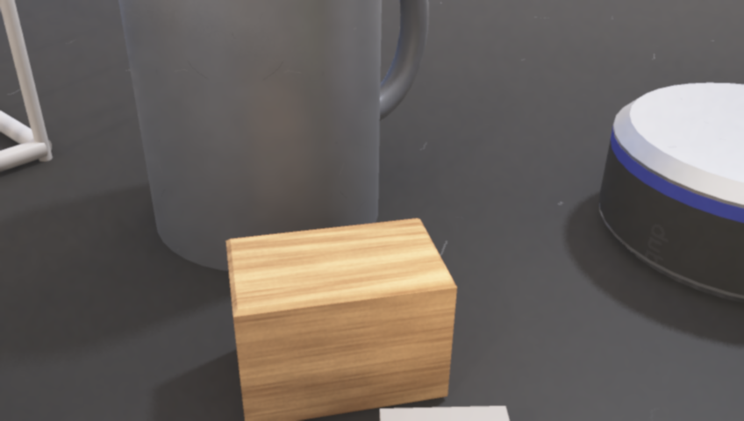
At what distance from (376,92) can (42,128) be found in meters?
0.13

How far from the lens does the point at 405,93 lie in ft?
0.84

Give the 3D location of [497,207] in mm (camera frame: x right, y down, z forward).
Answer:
(41, -1, 239)

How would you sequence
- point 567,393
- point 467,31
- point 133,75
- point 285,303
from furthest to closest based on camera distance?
1. point 467,31
2. point 133,75
3. point 567,393
4. point 285,303

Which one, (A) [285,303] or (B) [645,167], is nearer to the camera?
(A) [285,303]

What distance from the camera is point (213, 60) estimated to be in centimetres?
17.4

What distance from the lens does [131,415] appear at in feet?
0.52

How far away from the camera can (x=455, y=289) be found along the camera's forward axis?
0.15m

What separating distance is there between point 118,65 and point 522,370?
266 mm

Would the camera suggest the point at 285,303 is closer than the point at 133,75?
Yes

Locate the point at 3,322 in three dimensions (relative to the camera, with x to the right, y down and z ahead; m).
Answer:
(-0.095, 0.029, 0.186)

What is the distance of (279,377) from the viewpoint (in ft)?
0.49

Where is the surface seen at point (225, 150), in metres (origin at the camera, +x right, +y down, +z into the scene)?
(-0.038, -0.016, 0.186)

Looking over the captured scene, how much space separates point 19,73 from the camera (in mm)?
247

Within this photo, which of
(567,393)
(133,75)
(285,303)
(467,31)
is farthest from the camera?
(467,31)

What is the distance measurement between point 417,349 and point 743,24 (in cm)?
37.1

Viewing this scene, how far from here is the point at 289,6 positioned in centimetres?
17.0

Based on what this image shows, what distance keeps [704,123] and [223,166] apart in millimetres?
140

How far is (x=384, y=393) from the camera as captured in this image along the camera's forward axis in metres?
0.16

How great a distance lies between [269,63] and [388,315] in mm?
69

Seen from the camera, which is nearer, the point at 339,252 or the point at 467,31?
the point at 339,252

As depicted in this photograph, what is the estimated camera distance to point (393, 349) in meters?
0.15

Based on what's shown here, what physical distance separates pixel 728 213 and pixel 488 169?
0.309 feet
